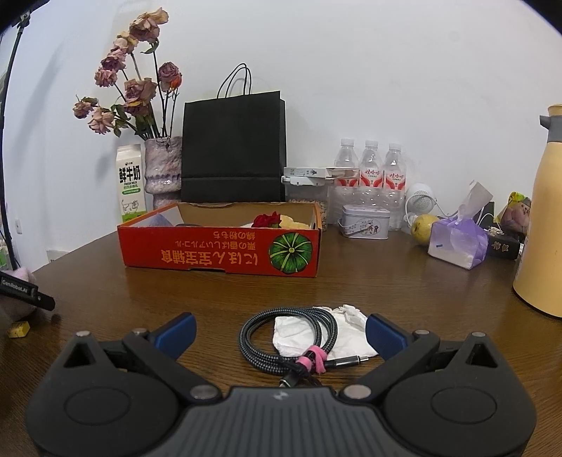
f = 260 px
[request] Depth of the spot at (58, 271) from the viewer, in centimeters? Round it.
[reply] 36
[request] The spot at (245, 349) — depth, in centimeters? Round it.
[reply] 21
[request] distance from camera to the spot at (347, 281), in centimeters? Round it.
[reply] 36
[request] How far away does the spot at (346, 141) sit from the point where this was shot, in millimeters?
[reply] 591
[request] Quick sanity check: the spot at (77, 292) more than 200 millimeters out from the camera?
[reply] Yes.
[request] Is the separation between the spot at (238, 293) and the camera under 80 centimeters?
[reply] Yes.
